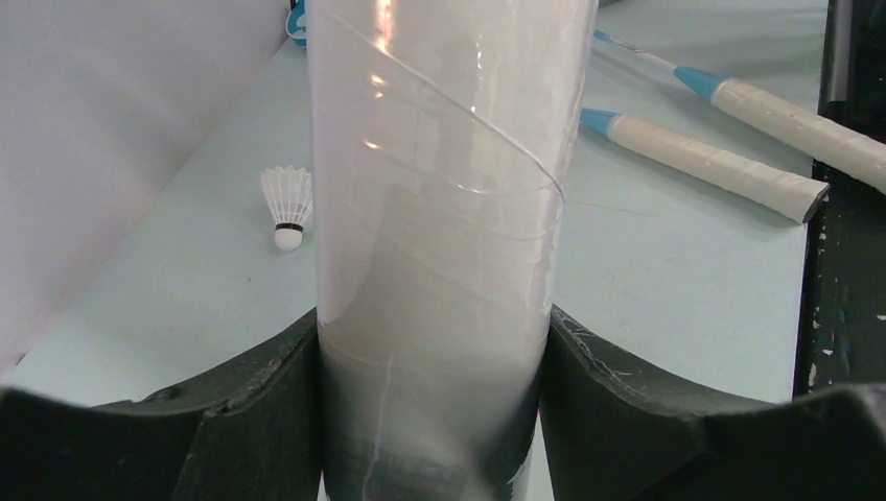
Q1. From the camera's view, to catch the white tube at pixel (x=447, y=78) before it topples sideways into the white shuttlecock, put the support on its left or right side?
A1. Left

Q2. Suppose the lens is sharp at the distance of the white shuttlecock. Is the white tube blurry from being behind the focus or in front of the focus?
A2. In front of the focus

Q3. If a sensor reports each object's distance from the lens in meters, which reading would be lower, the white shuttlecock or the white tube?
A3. The white tube

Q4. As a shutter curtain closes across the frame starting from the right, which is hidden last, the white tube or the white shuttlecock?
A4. The white shuttlecock

